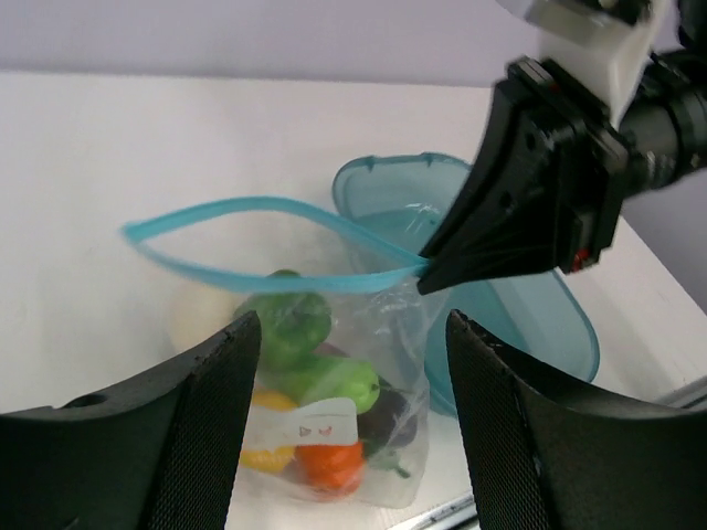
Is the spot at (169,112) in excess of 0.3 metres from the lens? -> yes
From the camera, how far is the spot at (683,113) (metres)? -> It's roughly 0.207 metres from the lens.
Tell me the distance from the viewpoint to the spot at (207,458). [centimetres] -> Its depth is about 9.8 centimetres.
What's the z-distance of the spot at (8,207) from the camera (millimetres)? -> The camera is 491 millimetres from the spot at (8,207).
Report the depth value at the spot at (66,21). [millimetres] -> About 602 millimetres from the camera.
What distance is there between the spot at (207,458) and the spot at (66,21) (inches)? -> Roughly 29.1 inches in a straight line.
